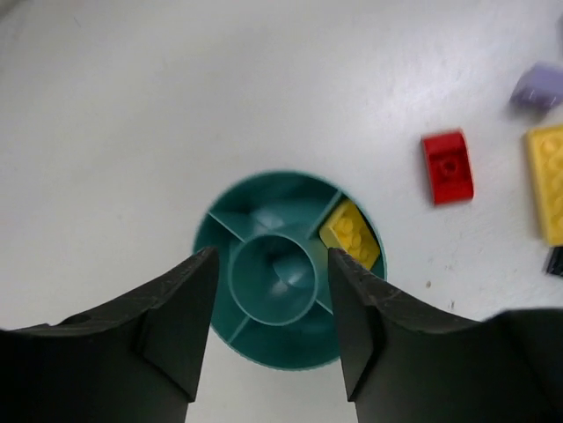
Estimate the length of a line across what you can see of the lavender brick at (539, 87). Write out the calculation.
Actual size ≈ 3.2 cm
Edge pixels: (535, 106), (545, 63)
Size in the image = sqrt((545 - 535)^2 + (106 - 63)^2) = 44 px
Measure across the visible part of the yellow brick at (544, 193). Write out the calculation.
Actual size ≈ 8.9 cm
Edge pixels: (544, 129), (544, 238)
Size in the image = 238 - 129 = 109 px
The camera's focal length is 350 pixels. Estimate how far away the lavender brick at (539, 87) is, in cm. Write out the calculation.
Depth = focal length * actual size / size in the image = 350 * 3.2 / 44 = 25.5 cm
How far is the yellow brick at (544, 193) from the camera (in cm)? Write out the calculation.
Depth = focal length * actual size / size in the image = 350 * 8.9 / 109 = 28.6 cm
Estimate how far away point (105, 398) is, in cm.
6.3
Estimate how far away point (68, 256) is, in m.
0.424
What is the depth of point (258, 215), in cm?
32.9
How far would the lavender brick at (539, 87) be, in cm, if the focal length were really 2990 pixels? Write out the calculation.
Depth = focal length * actual size / size in the image = 2990 * 3.2 / 44 = 217.5 cm
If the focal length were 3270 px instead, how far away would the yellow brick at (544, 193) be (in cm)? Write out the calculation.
Depth = focal length * actual size / size in the image = 3270 * 8.9 / 109 = 267.0 cm
